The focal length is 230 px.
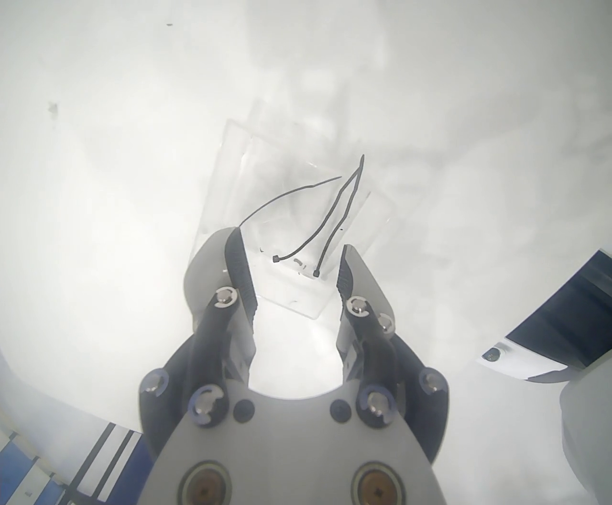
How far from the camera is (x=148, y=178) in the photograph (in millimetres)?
165

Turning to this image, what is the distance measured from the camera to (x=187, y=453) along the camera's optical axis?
50 millimetres

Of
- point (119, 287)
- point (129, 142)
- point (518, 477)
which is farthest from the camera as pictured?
point (518, 477)

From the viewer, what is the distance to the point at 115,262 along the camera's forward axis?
209mm

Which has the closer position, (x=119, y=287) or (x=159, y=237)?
(x=159, y=237)

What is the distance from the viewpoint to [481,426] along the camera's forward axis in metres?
1.41

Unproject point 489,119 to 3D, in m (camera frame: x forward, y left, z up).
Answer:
(0.126, -0.113, 0.078)

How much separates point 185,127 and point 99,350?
0.32 meters

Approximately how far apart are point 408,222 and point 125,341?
33.5 centimetres

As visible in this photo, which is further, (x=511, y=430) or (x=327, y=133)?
(x=511, y=430)

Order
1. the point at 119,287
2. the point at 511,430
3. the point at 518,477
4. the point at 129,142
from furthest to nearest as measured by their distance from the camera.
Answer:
the point at 518,477 → the point at 511,430 → the point at 119,287 → the point at 129,142

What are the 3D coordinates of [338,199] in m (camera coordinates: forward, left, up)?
(0.159, -0.029, 0.037)

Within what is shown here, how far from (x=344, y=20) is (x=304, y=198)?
0.323 ft

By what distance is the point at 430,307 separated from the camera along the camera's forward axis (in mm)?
197

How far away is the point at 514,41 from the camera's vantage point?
0.10 metres

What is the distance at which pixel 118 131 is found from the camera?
0.494 ft

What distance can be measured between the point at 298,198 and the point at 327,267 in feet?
0.20

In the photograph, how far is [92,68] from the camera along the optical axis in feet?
0.43

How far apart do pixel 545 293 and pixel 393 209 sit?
0.527 feet

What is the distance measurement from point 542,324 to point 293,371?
758mm

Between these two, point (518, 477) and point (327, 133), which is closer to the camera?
point (327, 133)

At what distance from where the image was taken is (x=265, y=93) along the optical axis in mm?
132

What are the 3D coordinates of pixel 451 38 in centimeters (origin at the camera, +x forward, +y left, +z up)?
(11.0, -8.1, 11.3)
